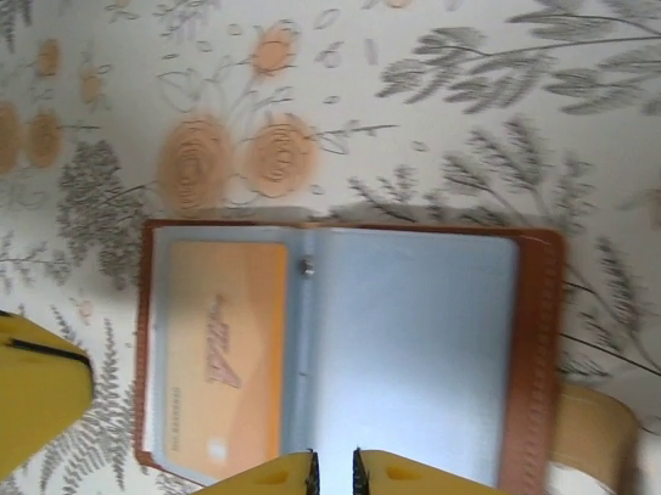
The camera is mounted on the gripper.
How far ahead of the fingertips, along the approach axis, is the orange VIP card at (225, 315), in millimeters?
Roughly 80 mm

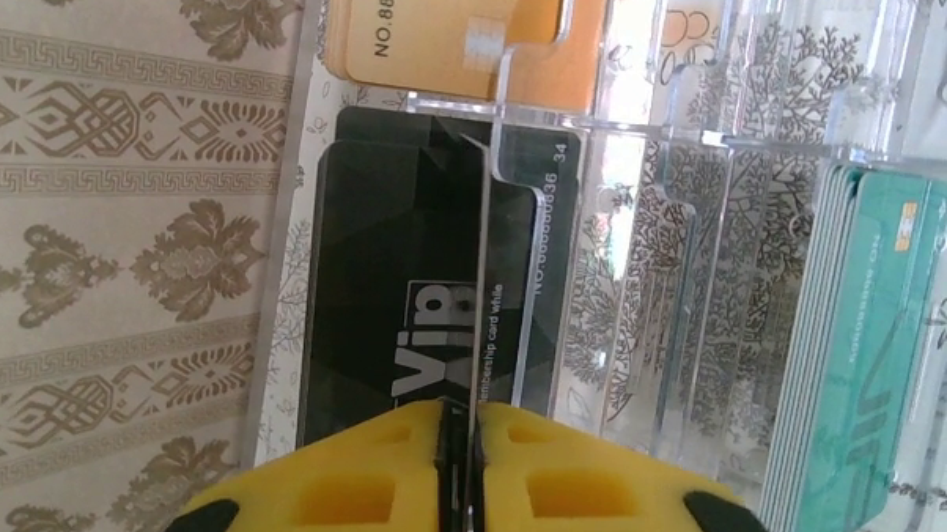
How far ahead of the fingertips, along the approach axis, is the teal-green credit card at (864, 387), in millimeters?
Roughly 33 mm

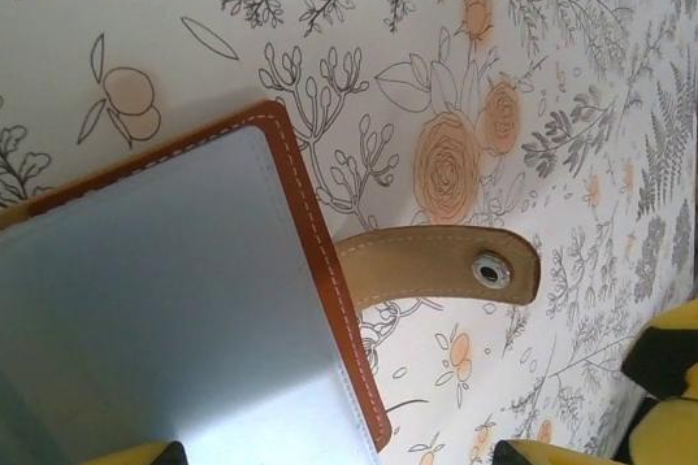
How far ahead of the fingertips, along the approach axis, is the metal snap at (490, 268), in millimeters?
Roughly 42 mm

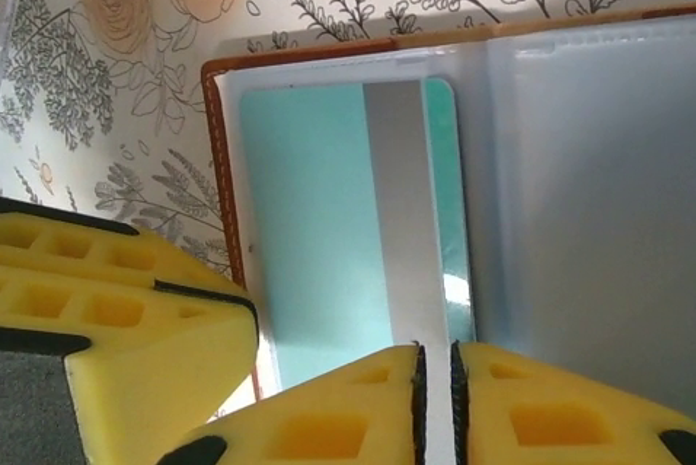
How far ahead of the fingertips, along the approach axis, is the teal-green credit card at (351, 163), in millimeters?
Roughly 29 mm

